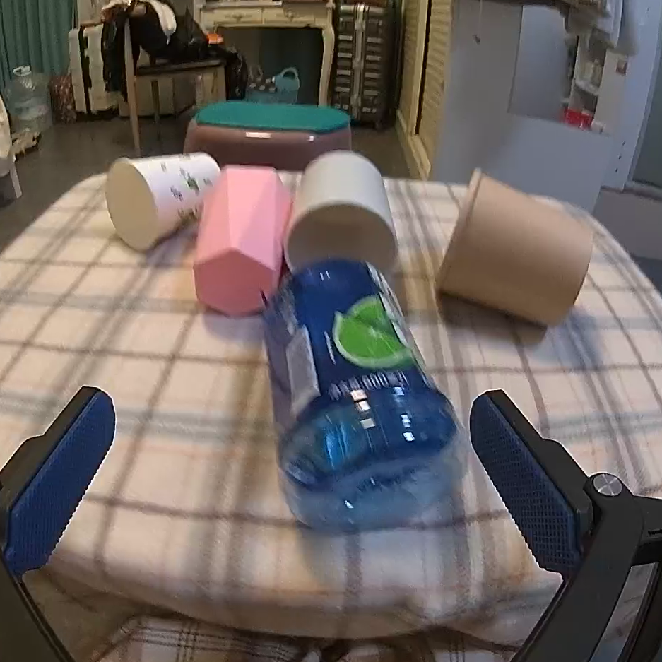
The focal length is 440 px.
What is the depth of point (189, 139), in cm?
80.9
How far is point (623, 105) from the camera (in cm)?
103.4
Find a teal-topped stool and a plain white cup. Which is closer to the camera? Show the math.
Teal-topped stool: at (268, 132), depth ≈ 75.9 cm
Plain white cup: at (343, 220), depth ≈ 25.9 cm
Comparison: 25.9 < 75.9
Answer: plain white cup
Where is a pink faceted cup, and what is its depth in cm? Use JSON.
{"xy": [240, 249], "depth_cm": 24.2}
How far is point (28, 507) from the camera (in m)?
0.061
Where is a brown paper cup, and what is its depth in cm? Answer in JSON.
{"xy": [519, 249], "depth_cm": 22.9}
